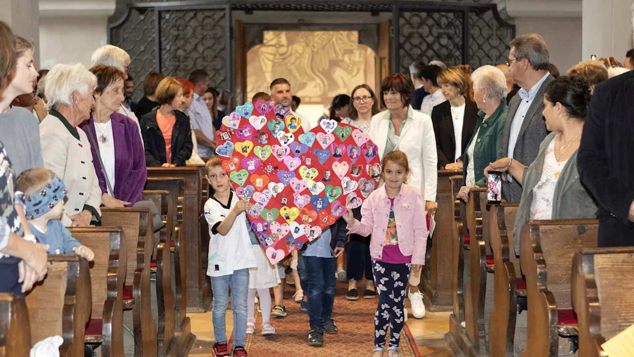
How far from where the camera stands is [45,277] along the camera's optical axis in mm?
2779

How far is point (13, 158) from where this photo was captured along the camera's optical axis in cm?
302

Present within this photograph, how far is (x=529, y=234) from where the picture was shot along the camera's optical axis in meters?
3.37

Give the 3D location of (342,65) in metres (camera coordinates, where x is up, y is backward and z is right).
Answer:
(2.04, -13.36, 0.46)

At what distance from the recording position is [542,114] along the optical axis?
423cm

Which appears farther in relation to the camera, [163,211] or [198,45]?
[198,45]

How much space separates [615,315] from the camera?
2686mm

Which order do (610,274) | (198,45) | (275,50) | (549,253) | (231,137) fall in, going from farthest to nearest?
(275,50) → (198,45) → (231,137) → (549,253) → (610,274)

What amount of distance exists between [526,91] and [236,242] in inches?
75.2

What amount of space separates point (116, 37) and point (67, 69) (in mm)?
6948

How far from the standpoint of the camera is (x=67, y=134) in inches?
148

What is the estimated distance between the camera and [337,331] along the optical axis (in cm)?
516

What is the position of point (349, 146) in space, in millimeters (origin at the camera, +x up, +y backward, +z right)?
(192, -4461, 198)

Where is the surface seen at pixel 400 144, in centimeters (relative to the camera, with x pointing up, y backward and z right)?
(25, -541, 61)

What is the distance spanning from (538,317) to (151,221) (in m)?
2.05

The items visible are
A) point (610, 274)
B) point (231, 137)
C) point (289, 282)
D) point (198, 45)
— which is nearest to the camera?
point (610, 274)

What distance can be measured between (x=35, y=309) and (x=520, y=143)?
2755mm

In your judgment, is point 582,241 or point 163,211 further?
point 163,211

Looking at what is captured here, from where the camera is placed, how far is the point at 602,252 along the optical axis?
8.72ft

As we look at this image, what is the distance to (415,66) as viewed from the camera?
809cm

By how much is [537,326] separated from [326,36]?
1044 centimetres

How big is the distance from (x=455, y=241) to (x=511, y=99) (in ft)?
3.81

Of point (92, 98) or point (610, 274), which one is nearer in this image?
point (610, 274)
